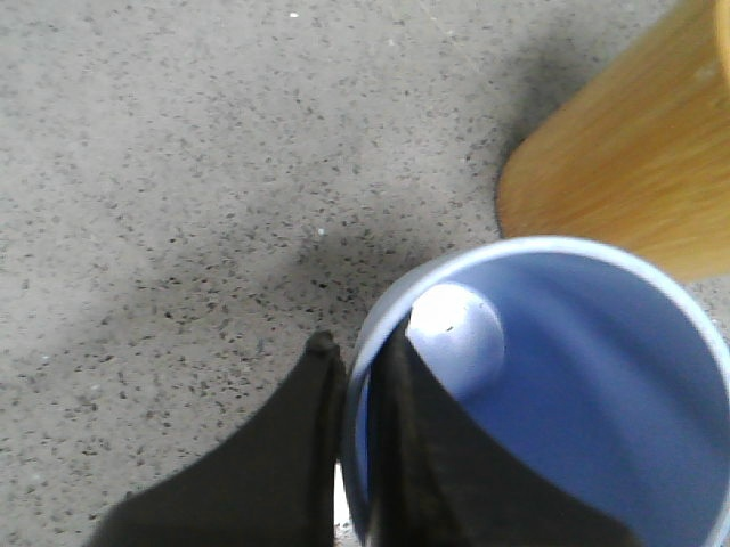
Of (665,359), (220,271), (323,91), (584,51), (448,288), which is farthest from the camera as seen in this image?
(584,51)

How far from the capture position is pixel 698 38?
12.8 centimetres

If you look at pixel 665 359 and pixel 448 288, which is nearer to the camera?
pixel 665 359

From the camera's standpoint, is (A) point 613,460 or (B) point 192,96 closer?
(A) point 613,460

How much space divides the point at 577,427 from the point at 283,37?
19.7 centimetres

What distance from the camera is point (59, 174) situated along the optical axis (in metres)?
0.225

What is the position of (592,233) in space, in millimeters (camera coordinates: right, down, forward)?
(74, -5, 183)

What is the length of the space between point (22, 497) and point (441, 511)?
0.653 feet

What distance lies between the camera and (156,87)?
238 mm

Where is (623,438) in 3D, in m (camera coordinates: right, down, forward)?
(0.064, 0.048, 0.141)

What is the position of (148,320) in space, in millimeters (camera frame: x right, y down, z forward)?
(-85, 28, 219)

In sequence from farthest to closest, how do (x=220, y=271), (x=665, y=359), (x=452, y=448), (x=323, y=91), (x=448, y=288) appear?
(x=323, y=91), (x=220, y=271), (x=448, y=288), (x=665, y=359), (x=452, y=448)

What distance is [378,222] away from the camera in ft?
0.787

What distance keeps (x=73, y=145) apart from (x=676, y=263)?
226mm

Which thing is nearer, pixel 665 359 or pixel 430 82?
pixel 665 359

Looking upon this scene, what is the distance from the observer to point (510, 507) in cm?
6.3

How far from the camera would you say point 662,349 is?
0.129m

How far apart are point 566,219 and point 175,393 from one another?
157 mm

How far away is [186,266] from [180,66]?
87 millimetres

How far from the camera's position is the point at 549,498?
0.066 m

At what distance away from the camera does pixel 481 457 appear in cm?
7.4

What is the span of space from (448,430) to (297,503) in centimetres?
2.8

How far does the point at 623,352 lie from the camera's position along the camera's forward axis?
14.3 cm
